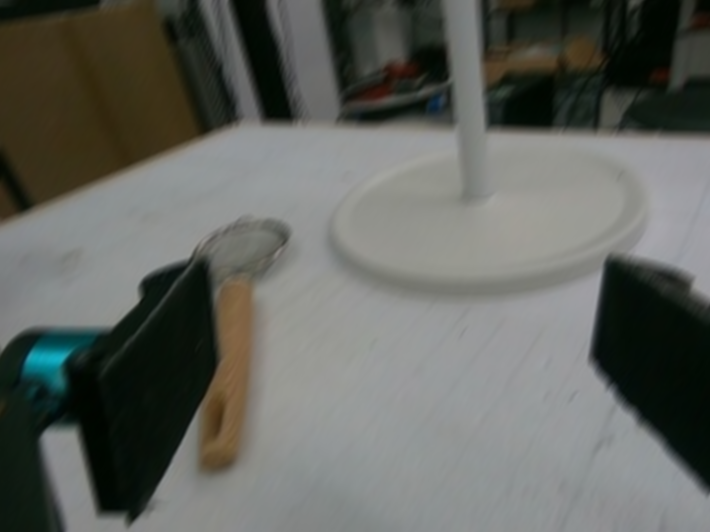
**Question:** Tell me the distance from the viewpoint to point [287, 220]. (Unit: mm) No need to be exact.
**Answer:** 392 millimetres

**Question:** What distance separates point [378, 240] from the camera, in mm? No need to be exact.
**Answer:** 307 millimetres

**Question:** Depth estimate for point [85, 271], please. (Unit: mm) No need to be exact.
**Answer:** 385 millimetres

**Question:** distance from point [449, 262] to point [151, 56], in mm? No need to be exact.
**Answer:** 1945 millimetres

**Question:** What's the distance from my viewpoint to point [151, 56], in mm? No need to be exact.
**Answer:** 1835 millimetres

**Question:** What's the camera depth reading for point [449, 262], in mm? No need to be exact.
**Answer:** 269 millimetres

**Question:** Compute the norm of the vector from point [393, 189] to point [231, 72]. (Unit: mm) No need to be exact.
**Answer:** 1229 millimetres

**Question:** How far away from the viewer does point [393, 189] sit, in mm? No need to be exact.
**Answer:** 374 millimetres

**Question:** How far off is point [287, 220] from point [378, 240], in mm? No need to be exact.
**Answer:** 112 millimetres

